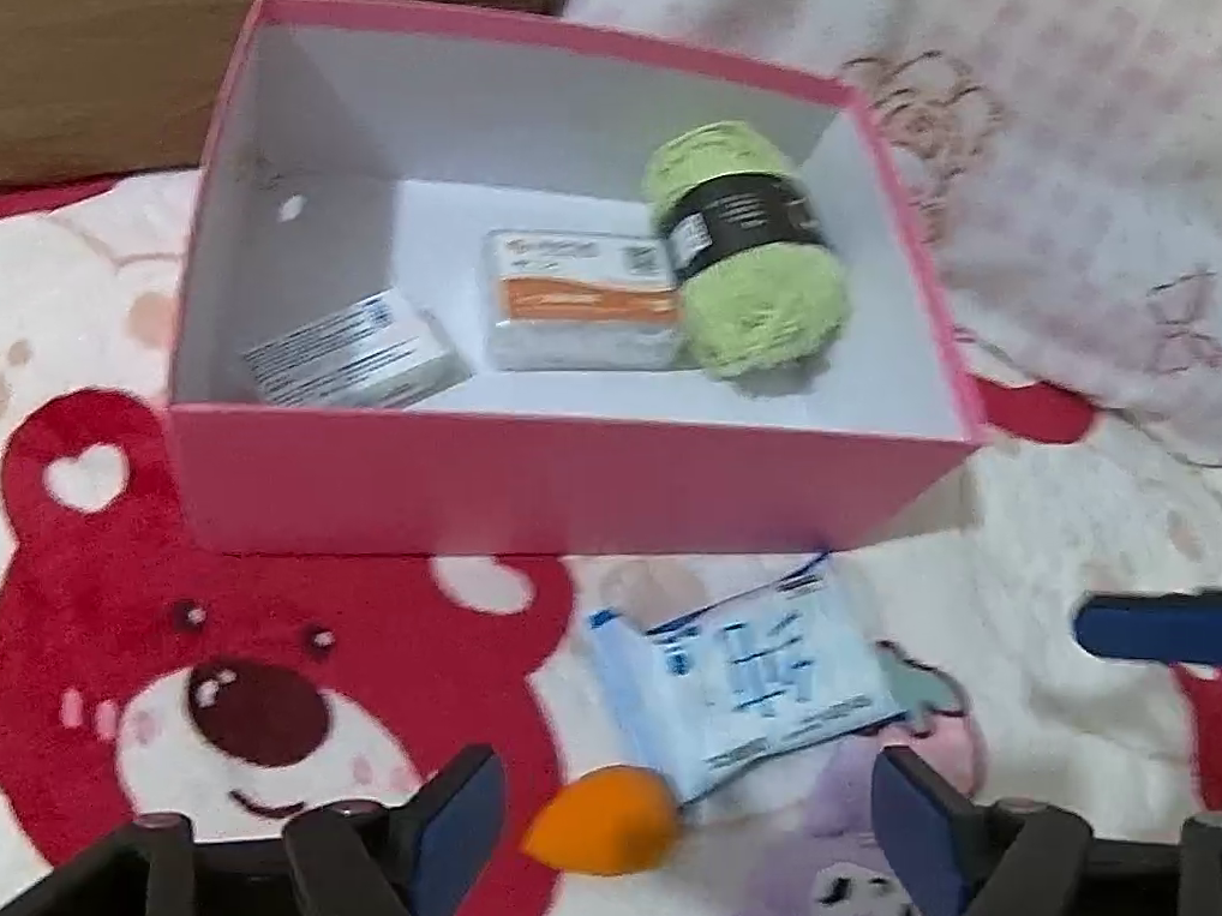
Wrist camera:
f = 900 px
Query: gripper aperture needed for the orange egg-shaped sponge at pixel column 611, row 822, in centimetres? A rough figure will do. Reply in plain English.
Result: Side to side, the width of the orange egg-shaped sponge at pixel column 611, row 822 is about 5 centimetres.
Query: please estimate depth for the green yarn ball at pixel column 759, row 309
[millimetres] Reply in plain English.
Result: The green yarn ball at pixel column 759, row 309 appears at a camera distance of 378 millimetres.
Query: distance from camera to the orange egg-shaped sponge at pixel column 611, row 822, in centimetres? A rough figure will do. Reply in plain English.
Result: The orange egg-shaped sponge at pixel column 611, row 822 lies at roughly 29 centimetres from the camera.
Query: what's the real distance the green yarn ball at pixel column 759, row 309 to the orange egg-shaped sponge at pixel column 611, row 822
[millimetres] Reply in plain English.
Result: The estimated distance from the orange egg-shaped sponge at pixel column 611, row 822 to the green yarn ball at pixel column 759, row 309 is 222 millimetres.
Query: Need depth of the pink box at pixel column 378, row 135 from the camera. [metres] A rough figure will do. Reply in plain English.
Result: Along the camera's viewing axis, the pink box at pixel column 378, row 135 is 0.37 metres out.
